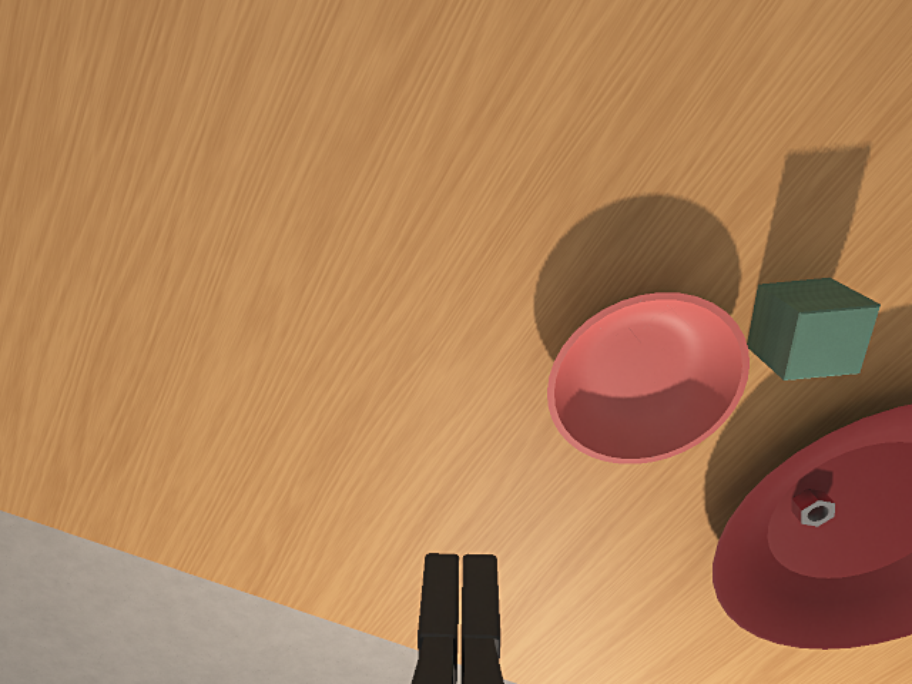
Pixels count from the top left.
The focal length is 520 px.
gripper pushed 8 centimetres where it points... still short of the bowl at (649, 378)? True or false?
True.
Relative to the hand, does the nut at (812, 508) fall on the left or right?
Right.
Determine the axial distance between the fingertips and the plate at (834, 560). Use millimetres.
118 millimetres.
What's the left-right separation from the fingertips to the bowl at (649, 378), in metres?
Right: 0.081 metres.
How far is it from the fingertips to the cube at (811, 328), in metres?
0.158 metres.
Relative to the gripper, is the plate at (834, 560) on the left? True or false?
False.
